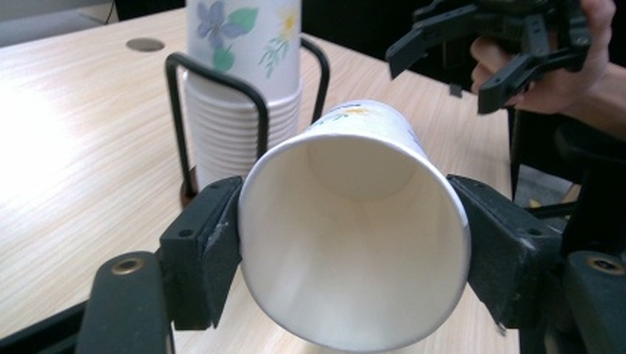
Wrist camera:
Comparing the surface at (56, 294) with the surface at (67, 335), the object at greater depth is the surface at (56, 294).
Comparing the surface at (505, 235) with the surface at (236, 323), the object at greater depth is the surface at (236, 323).
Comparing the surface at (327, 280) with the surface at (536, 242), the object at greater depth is the surface at (327, 280).
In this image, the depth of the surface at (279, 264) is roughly 3.9 inches.
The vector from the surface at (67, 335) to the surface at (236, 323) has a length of 5.9 inches.
